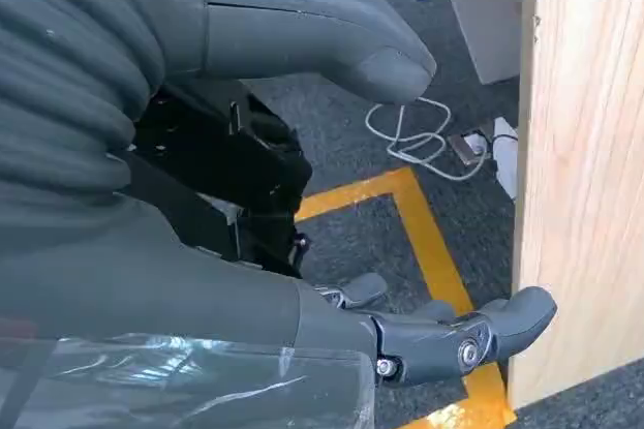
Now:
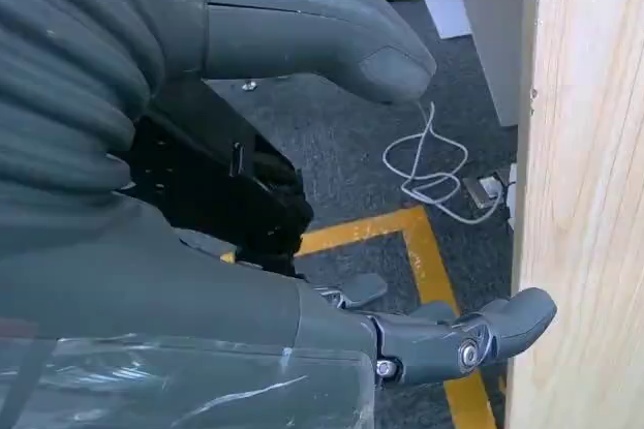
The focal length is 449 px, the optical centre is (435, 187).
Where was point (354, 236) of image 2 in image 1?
[344, 200]
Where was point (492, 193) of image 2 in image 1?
[477, 150]
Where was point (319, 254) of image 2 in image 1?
[312, 220]
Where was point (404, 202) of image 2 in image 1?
[391, 163]
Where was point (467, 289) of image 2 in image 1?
[460, 243]
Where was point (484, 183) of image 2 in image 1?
[468, 140]
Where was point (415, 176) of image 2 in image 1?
[399, 138]
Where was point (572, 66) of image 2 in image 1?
out of view
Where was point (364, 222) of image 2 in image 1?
[354, 186]
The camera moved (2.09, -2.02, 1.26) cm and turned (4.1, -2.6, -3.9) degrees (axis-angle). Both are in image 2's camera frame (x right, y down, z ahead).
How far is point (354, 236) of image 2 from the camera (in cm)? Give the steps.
Same point in image 1: (344, 200)
Lens distortion: small
With the camera's turn undone = (344, 200) rotated by (-4.1, 2.6, 3.9) degrees = (363, 227)
Disparity in x = 363 - 354 = 9 px, too small to triangulate
Depth ~ 103.1 cm
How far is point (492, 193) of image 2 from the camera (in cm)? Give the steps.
Same point in image 1: (477, 150)
Lens distortion: small
With the camera's turn undone = (477, 150) rotated by (-4.1, 2.6, 3.9) degrees = (499, 186)
Disparity in x = 499 - 492 = 7 px, too small to triangulate
Depth ~ 109.5 cm
